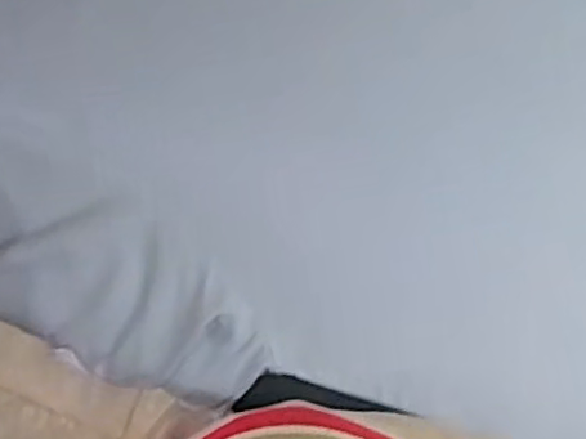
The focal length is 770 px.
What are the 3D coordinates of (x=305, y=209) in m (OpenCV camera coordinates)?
(0.007, -0.007, 0.427)

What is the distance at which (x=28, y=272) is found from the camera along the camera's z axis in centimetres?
41.0

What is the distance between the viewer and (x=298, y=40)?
425 millimetres

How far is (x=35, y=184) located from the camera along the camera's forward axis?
1.349 feet

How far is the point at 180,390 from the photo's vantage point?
1.374 feet

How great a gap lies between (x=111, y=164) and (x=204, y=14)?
0.097m

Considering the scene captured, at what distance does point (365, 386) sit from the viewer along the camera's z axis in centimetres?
41.6

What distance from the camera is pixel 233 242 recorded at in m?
0.416

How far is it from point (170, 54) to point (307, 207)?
113mm

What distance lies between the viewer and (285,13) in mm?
423

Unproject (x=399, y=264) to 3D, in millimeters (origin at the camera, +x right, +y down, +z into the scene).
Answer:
(59, 23, 435)

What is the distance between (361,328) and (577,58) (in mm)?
194

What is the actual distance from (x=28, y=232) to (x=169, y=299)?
0.274 ft

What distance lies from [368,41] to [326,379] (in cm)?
18.6

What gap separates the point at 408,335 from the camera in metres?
0.429

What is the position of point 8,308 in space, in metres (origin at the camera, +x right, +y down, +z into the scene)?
(-0.151, 0.046, 0.409)

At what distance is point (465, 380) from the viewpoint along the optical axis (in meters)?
0.427

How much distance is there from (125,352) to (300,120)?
157 mm
